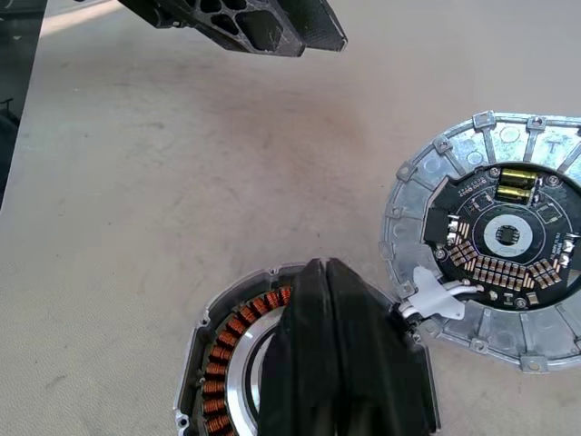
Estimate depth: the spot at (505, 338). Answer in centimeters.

11.1 cm.

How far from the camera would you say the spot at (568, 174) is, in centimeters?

11.0 cm.

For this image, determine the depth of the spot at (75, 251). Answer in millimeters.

172 mm.

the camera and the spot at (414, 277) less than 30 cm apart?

Yes.

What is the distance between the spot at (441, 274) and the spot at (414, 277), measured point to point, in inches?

0.4 in.

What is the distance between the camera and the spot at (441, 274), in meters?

0.124 m.

